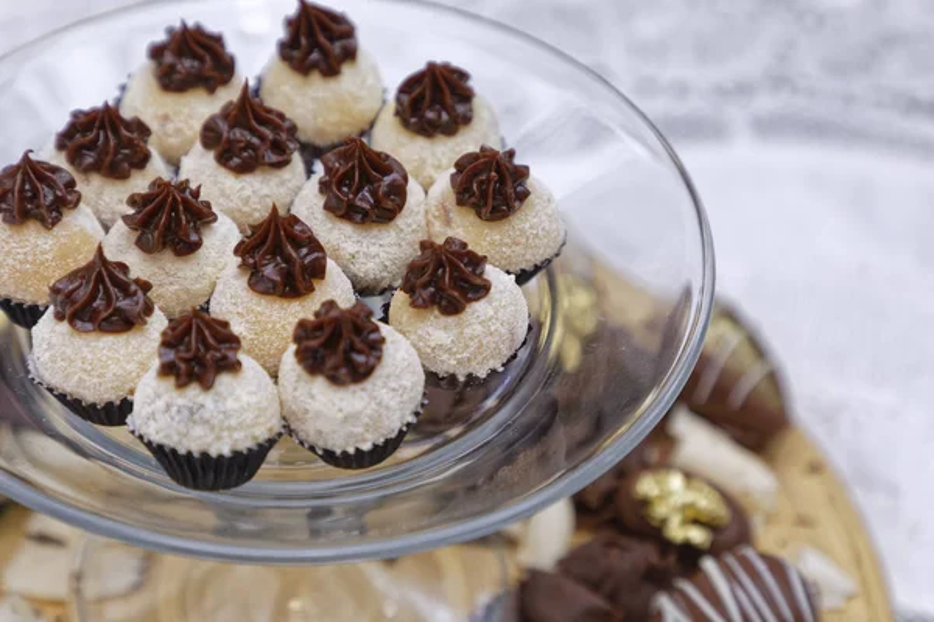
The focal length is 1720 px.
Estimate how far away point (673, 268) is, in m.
0.39
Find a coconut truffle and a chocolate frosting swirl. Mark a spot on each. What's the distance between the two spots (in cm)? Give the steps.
Coconut truffle: at (206, 406), depth ~ 33.5 cm
Chocolate frosting swirl: at (101, 297), depth ~ 35.0 cm
Difference across the image ~ 3.2 cm
Depth difference = 35.0 - 33.5 = 1.5 cm
Total distance = sqrt(difference across the image**2 + depth difference**2) = sqrt(3.2**2 + 1.5**2) = 3.5 cm
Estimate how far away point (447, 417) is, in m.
0.38
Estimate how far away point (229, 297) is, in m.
0.36
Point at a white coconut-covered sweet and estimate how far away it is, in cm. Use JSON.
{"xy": [207, 411], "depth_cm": 33.5}
